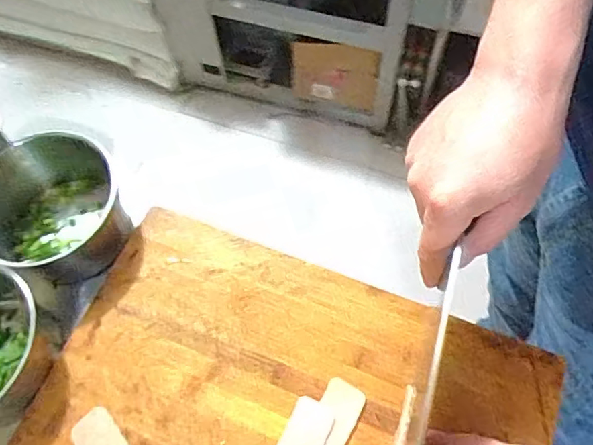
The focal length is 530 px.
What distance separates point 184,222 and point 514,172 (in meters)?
0.307

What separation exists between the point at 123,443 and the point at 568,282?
0.438m

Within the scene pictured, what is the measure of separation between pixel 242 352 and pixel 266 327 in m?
0.029

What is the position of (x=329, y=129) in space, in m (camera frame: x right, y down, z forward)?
(0.098, -0.277, 1.556)

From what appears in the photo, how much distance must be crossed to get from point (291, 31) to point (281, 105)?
35.5cm

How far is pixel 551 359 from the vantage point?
17.59 inches

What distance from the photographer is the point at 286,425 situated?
431mm

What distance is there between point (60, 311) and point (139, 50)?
1.197m

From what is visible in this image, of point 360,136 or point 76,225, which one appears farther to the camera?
point 360,136

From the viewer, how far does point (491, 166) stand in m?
0.310

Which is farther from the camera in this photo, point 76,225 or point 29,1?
point 29,1

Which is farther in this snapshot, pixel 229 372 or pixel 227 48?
pixel 227 48

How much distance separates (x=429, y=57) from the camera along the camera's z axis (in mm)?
1282

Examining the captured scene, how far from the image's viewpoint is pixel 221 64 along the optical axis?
1511 mm

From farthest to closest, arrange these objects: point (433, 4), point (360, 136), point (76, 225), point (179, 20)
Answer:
point (360, 136), point (179, 20), point (433, 4), point (76, 225)

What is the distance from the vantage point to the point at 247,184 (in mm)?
1775

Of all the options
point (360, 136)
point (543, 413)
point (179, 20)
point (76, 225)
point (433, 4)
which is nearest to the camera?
point (543, 413)

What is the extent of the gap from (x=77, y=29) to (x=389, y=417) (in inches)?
58.23

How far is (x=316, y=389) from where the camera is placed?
441mm

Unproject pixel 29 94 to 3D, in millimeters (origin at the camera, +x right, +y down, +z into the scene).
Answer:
(-787, -377, 1539)

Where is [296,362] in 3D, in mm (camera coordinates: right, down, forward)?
(0, 119, 452)

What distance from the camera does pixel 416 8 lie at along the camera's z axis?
1118mm

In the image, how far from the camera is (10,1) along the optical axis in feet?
4.848
